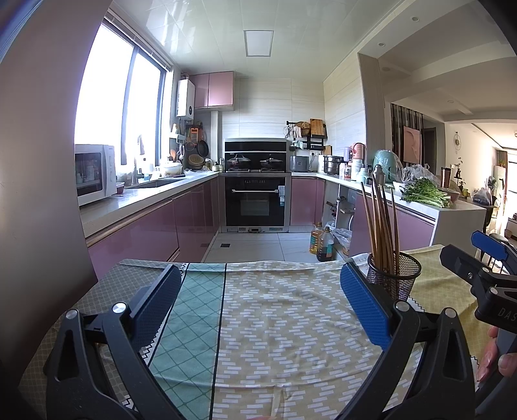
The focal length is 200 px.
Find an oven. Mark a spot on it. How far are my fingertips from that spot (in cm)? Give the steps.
Where the fingertips would meet: at (260, 260), depth ~ 13.1 cm
Oven: at (255, 203), depth ~ 250.8 cm
Ahead = object depth - fingertip depth = 250.8 - 13.1 = 237.7 cm
Right of the fingertips ~ -5.8 cm
Down from the fingertips ~ -10.4 cm
Straight-line distance = sqrt(ahead**2 + right**2 + down**2) = sqrt(237.7**2 + (-5.8)**2 + (-10.4)**2) = 238.0 cm
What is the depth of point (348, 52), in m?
1.567
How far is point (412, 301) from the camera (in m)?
0.254
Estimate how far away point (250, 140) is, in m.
2.711
